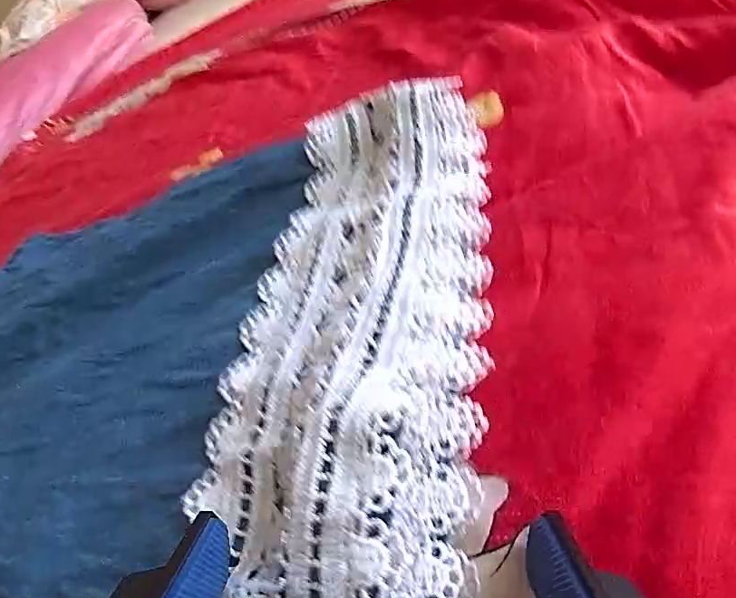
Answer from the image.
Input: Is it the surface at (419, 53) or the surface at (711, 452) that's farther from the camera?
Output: the surface at (419, 53)
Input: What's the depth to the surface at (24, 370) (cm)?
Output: about 22.5 centimeters
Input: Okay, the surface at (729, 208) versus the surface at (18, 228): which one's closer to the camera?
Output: the surface at (729, 208)
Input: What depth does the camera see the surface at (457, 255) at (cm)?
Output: about 16.5 centimeters
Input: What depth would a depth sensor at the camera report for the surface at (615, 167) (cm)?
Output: about 18.6 centimeters
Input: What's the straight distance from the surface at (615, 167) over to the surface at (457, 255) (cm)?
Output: about 7.6 centimeters
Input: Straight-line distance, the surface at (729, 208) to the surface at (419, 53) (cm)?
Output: about 23.2 centimeters
